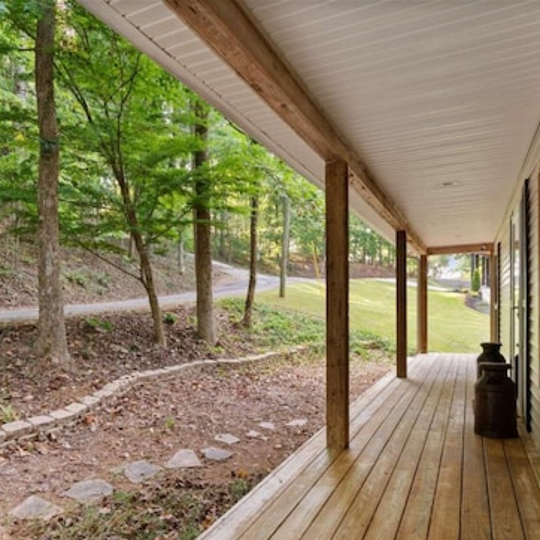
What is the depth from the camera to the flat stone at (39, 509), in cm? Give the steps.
Opposite edges: (8, 513), (63, 510)
Real size parallel to the image plane ≈ 36.9 cm
Size in pixels = √((63 − 8)² + (513 − 510)²) = 55 px
Focal length ≈ 440 px
Distance from the camera = focal length × real size ÷ size in pixels = 440 × 36.9 ÷ 55 = 295.2 cm
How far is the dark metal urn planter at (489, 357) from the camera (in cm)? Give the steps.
Opposite edges: (480, 344), (480, 374)
Real size parallel to the image plane ≈ 30.0 cm
Size in pixels = 374 − 344 = 30 px
Distance from the camera = focal length × real size ÷ size in pixels = 440 × 30.0 ÷ 30 = 440.0 cm
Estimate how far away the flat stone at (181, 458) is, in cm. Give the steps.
Opposite edges: (164, 465), (201, 461)
Real size parallel to the image plane ≈ 32.2 cm
Size in pixels = √((201 − 164)² + (465 − 461)²) = 37 px
Distance from the camera = focal length × real size ÷ size in pixels = 440 × 32.2 ÷ 37 = 382.9 cm
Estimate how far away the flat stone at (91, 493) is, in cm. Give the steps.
Opposite edges: (64, 496), (111, 485)
Real size parallel to the image plane ≈ 35.9 cm
Size in pixels = √((111 − 64)² + (496 − 485)²) = 48 px
Distance from the camera = focal length × real size ÷ size in pixels = 440 × 35.9 ÷ 48 = 329.1 cm
